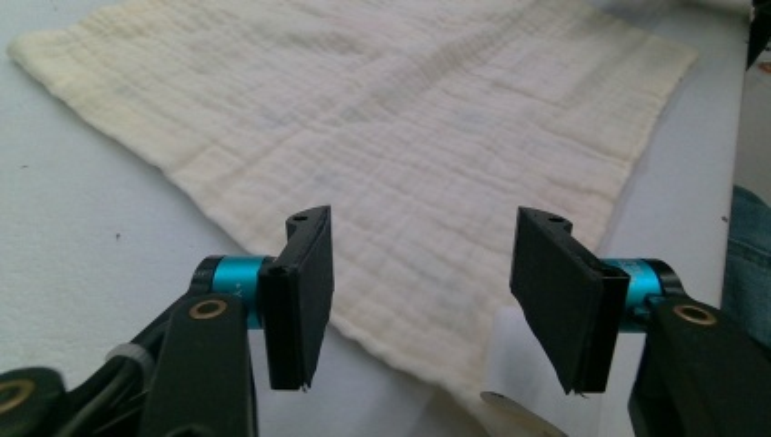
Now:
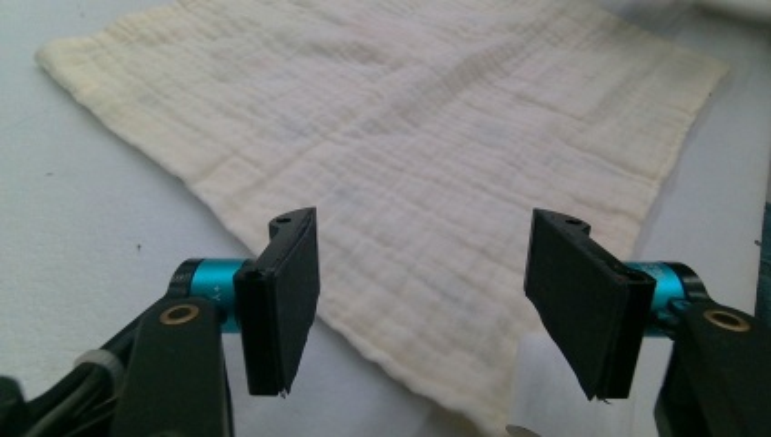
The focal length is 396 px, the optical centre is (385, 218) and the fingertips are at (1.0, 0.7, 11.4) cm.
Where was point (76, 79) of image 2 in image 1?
[51, 72]
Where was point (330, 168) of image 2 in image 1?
[309, 155]
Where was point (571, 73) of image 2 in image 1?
[547, 61]
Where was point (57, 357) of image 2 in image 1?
[36, 345]
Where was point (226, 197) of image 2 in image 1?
[205, 185]
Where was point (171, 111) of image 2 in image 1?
[149, 103]
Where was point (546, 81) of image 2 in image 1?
[522, 68]
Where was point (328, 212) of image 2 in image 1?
[307, 197]
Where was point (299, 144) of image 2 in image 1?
[278, 133]
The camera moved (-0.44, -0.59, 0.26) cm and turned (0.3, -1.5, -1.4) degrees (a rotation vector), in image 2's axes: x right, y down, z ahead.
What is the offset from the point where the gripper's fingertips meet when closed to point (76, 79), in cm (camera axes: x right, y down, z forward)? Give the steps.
Same point in image 1: (51, 72)
Lens distortion: small
Without the rotation = (51, 72) rotated by (-0.3, 1.5, 1.4) degrees = (73, 70)
Shift in y = 70 − 79 = -9 px, too small to triangulate
Depth ≈ 20.1 cm
Right of the camera ≈ -15.9 cm
Down from the camera ≈ -7.1 cm
From the fingertips = (right, down, depth) − fingertips = (-15.9, -7.1, 20.1) − (1.0, 0.7, 11.4) = (-16.9, -7.8, 8.7) cm
Would closing now pinch that exact spot? no
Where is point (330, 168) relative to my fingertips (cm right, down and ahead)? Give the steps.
Same point in image 1: (309, 155)
Lens distortion: small
Without the rotation = (309, 155) rotated by (-0.3, 1.5, 1.4) degrees = (321, 156)
Shift in y = 156 − 168 = -12 px
Pixels from centre = 156 − 218 = -62 px
Depth = (focal length × move down − pixels from centre × move ahead) ÷ shift = (396 × (-0.59) − (-62) × 0.26) ÷ (-12) = (-233.64 − (-16.12)) ÷ (-12) = -217.52 ÷ (-12) = 18.1 cm
Right of the camera = (x − centre x) × depth ÷ focal length = (330 − 385) × 18.1 ÷ 396 = -2.5 cm
Down from the camera = (y − centre y) × depth ÷ focal length = (168 − 218) × 18.1 ÷ 396 = -2.3 cm
From the fingertips = (right, down, depth) − fingertips = (-2.5, -2.3, 18.1) − (1.0, 0.7, 11.4) = (-3.5, -3.0, 6.7) cm
Would closing now pinch that exact spot? no
